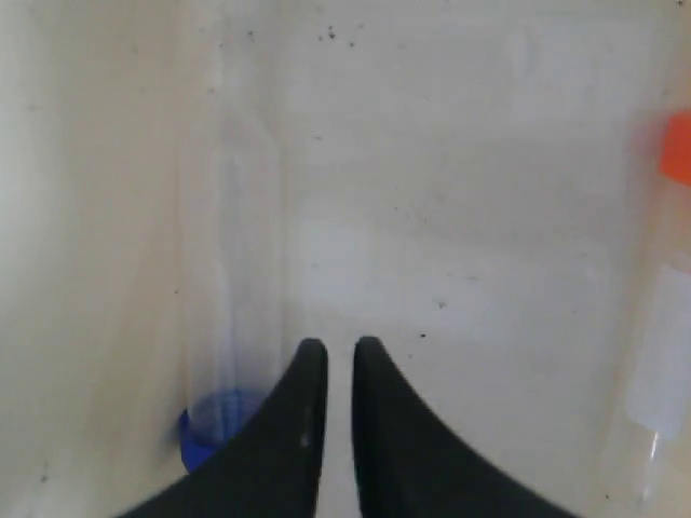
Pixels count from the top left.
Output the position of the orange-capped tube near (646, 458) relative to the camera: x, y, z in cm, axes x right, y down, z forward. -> (8.6, 6.3, 15.3)
